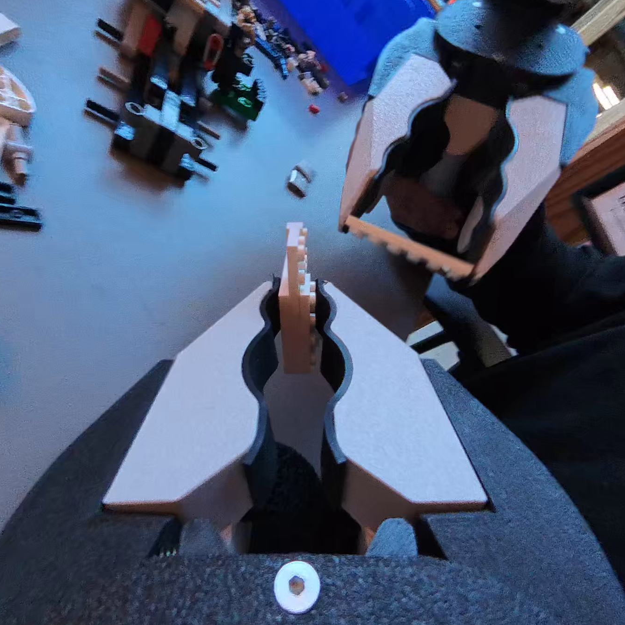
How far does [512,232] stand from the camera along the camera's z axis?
0.489ft

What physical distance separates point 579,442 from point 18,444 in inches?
11.26

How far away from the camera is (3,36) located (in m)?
0.171

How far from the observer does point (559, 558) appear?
0.184 feet

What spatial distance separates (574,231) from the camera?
78.5cm

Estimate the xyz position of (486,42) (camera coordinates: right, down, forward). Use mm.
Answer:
(83, -128, 186)

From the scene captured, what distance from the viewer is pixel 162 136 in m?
0.189

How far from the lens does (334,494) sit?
0.076 m

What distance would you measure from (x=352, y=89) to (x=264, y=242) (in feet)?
1.206

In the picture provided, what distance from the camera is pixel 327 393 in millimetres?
208

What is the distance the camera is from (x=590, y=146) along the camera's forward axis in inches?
28.68

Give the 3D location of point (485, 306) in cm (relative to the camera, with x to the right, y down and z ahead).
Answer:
(17.5, -0.4, 38.7)

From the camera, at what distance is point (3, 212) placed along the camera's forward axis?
13.9cm

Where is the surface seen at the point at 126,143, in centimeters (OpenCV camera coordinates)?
(-9.4, -8.4, 18.9)

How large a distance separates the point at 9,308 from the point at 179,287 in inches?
2.60
